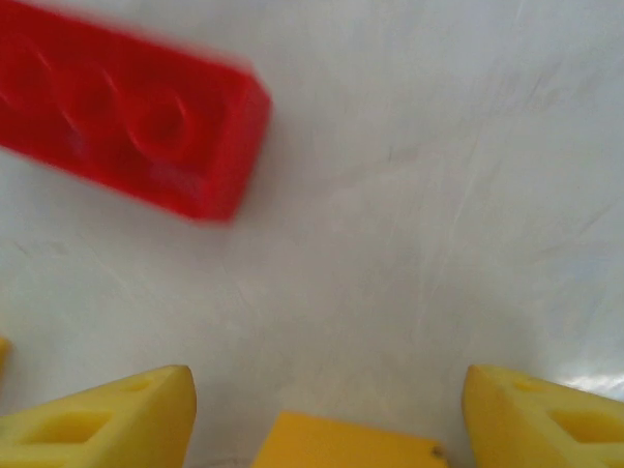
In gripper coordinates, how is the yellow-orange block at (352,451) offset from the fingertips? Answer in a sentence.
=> Relative to the gripper's fingertips, the yellow-orange block at (352,451) is positioned 0.5 cm to the right, 0.7 cm down and 1.0 cm back.
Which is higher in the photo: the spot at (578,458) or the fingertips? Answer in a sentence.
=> The fingertips are higher in the photo.
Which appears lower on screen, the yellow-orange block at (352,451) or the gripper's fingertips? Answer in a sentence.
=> The yellow-orange block at (352,451) is lower in the image.
